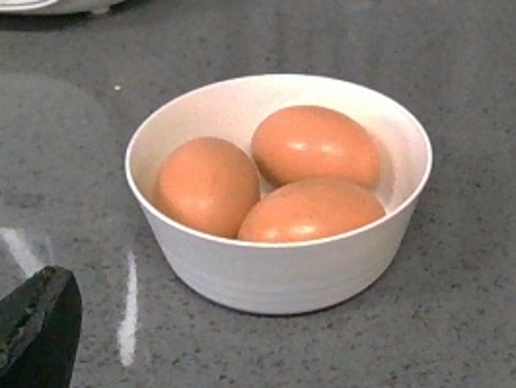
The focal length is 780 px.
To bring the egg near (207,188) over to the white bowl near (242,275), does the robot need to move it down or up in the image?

Down

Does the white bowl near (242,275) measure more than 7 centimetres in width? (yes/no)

Yes

